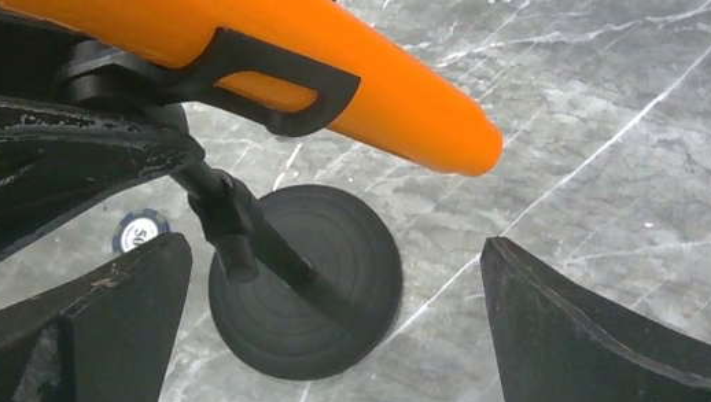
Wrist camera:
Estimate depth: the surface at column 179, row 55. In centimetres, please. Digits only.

12.6

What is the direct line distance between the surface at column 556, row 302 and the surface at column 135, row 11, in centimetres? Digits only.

9.3

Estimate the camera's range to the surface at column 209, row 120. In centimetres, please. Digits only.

41.4

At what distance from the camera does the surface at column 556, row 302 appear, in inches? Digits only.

3.9

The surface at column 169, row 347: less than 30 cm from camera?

Yes

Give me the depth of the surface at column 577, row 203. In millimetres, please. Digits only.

341

